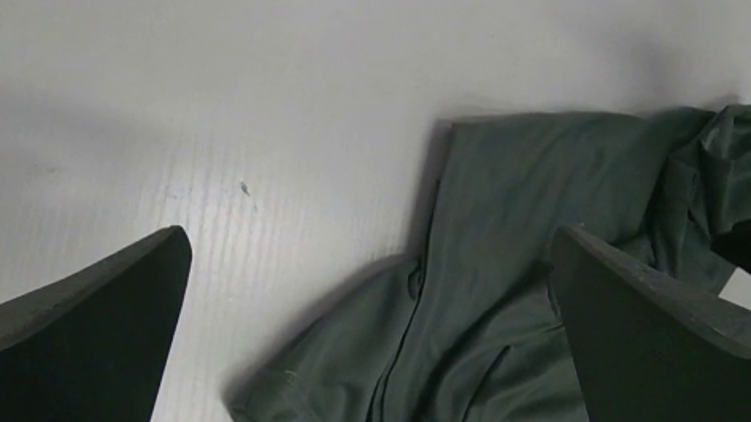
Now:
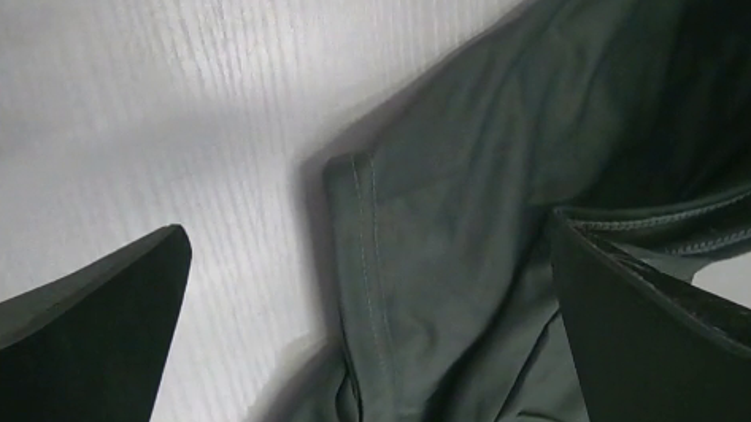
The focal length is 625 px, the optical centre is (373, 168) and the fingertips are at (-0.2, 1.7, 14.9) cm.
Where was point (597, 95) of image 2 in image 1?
[604, 191]
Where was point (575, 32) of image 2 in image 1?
[598, 142]
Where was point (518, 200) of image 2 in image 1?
[546, 225]
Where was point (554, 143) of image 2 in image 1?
[573, 205]
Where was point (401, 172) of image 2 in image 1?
[493, 148]
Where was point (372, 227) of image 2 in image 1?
[471, 166]
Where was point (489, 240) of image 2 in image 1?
[526, 235]
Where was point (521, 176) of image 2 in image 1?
[552, 211]
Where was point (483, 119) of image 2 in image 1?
[538, 157]
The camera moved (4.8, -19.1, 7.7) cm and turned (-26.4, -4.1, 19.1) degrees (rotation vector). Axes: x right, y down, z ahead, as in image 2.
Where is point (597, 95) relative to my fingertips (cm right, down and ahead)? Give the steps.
In image 1: (604, 191)
Lens distortion: small
Corrected for the turn = (604, 191) rotated by (26.4, 4.1, -19.1) degrees = (631, -216)
Parallax in y = -216 - 95 = -311 px
Pixels from centre = -216 - 168 = -384 px
Depth = (focal length * move down - pixels from centre * move ahead) / parallax = (625 * (-19.1) - (-384) * 7.7) / (-311) = (-11937.5 - (-2956.8)) / (-311) = -8980.7 / (-311) = 28.9 cm
Right of the camera = (x - centre x) * depth / focal length = (597 - 373) * 28.9 / 625 = 10.4 cm
Down from the camera = (y - centre y) * depth / focal length = (95 - 168) * 28.9 / 625 = -3.4 cm
Offset = (right, down, depth) - fingertips = (10.4, -3.4, 28.9) - (-0.2, 1.7, 14.9) = (10.6, -5.1, 14.0) cm
Between the fingers? no
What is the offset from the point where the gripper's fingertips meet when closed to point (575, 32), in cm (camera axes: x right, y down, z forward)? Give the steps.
In image 1: (598, 142)
Lens distortion: small
Corrected for the turn = (598, 142) rotated by (26.4, 4.1, -19.1) degrees = (614, -279)
Parallax in y = -279 - 32 = -311 px
Pixels from centre = -279 - 168 = -447 px
Depth = (focal length * move down - pixels from centre * move ahead) / parallax = (625 * (-19.1) - (-447) * 7.7) / (-311) = (-11937.5 - (-3441.9)) / (-311) = -8495.6 / (-311) = 27.3 cm
Right of the camera = (x - centre x) * depth / focal length = (575 - 373) * 27.3 / 625 = 8.8 cm
Down from the camera = (y - centre y) * depth / focal length = (32 - 168) * 27.3 / 625 = -5.9 cm
Offset = (right, down, depth) - fingertips = (8.8, -5.9, 27.3) - (-0.2, 1.7, 14.9) = (9.0, -7.6, 12.4) cm
Between the fingers? no
